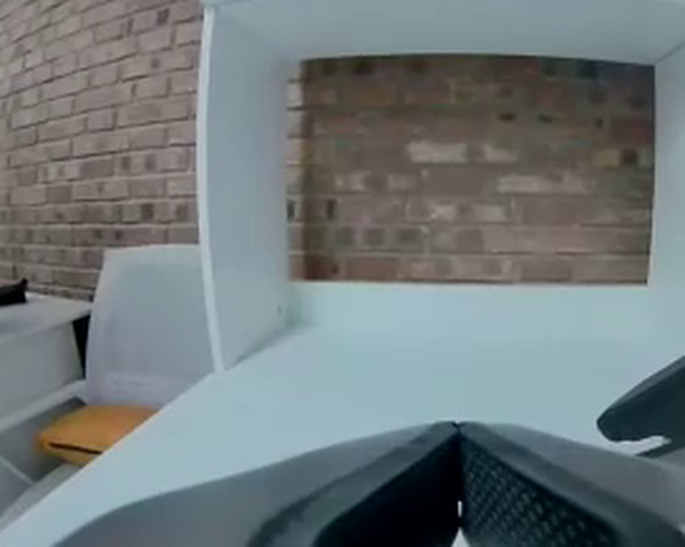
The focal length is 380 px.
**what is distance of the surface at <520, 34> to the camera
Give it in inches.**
18.9 in

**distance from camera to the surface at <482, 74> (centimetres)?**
65.7 cm

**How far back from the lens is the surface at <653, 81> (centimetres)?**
54.2 cm

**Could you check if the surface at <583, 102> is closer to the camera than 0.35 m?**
no

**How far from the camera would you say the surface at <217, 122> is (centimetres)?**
53.9 cm

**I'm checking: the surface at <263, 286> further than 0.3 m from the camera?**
yes

